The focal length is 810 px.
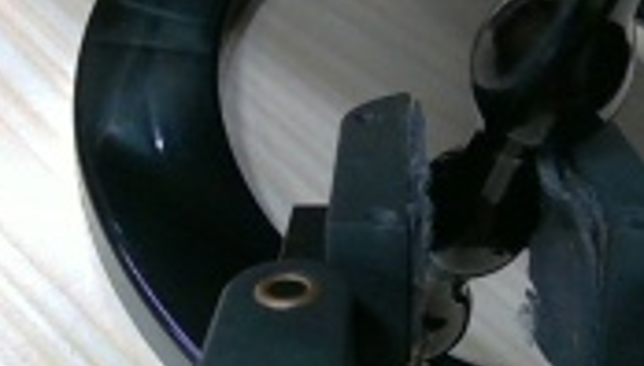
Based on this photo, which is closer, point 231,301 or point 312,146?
point 231,301

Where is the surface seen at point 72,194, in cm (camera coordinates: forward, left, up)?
(21.8, 6.5, -0.2)

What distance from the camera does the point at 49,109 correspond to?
232 millimetres

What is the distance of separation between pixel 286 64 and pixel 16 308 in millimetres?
104

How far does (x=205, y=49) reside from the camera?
23.6 cm

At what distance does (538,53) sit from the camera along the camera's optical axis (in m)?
0.088

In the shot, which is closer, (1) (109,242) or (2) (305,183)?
(1) (109,242)

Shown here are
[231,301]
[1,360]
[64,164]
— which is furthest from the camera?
[64,164]

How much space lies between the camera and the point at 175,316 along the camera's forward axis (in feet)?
0.615

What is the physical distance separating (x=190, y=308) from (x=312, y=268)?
11.7 centimetres

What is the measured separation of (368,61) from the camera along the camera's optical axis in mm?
259

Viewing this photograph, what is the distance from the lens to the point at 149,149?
21.3 centimetres

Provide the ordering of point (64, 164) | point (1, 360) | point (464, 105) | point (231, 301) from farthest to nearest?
point (464, 105) > point (64, 164) > point (1, 360) > point (231, 301)

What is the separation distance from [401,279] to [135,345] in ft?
0.433

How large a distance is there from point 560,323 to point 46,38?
199mm

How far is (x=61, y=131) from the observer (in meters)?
0.229

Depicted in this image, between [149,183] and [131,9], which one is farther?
[131,9]

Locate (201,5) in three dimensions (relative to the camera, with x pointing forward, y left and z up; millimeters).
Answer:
(245, 36, 54)

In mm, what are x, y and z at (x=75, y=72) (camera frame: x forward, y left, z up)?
(224, 66, 31)

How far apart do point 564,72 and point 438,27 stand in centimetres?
18.9

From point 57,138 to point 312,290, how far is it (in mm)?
170

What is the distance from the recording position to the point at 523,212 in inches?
4.00

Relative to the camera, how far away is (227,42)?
25.4 cm
